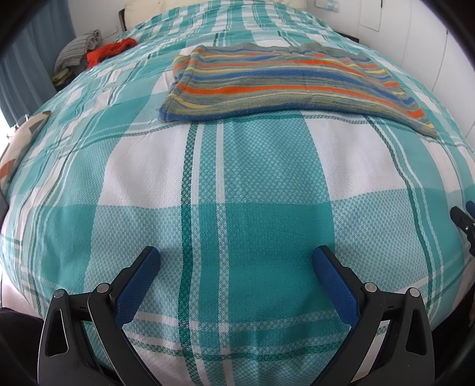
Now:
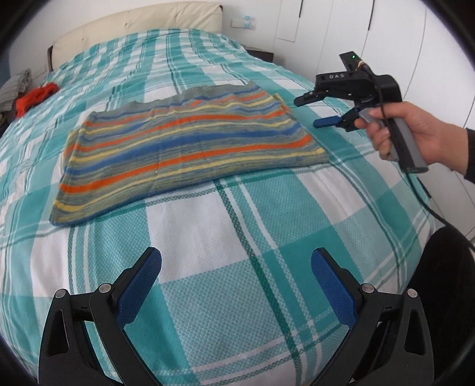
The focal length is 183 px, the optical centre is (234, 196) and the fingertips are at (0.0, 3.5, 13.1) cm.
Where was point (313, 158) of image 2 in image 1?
[428, 129]
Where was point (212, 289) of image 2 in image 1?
[380, 211]
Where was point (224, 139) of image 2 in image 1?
[362, 86]
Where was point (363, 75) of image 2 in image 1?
out of view
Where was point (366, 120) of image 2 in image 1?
out of view
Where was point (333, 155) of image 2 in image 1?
[438, 135]
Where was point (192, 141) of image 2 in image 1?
[335, 78]
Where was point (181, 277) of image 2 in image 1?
[353, 195]
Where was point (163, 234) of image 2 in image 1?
[331, 147]
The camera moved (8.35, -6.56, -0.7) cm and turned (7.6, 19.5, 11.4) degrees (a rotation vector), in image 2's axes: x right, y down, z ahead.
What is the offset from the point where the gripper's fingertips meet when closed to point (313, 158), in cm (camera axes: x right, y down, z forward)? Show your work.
In image 1: (428, 129)
Lens distortion: too large to triangulate
Estimated depth ≈ 23.6 cm
Right of the camera ≈ 11.0 cm
Down from the camera ≈ -5.4 cm
Offset = (right, down, depth) − fingertips = (11.0, -5.4, 23.6) − (0.0, 3.5, 13.1) = (11.0, -8.9, 10.5) cm
Between the fingers? no
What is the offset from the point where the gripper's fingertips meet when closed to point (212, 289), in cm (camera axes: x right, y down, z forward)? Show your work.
In image 1: (380, 211)
Lens distortion: too large to triangulate
Estimated depth ≈ 12.7 cm
Right of the camera ≈ -1.7 cm
Down from the camera ≈ 7.1 cm
Offset = (right, down, depth) − fingertips = (-1.7, 7.1, 12.7) − (0.0, 3.5, 13.1) = (-1.7, 3.6, -0.4) cm
Between the fingers? no
